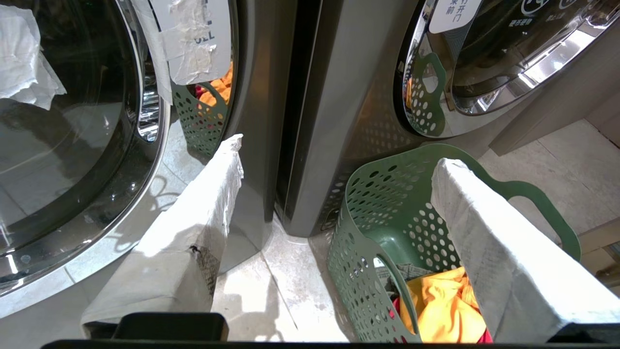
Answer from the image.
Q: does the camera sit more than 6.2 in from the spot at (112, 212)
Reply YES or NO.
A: YES
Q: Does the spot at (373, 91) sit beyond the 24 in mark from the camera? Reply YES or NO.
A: NO
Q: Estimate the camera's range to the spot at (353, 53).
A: 12.2 in
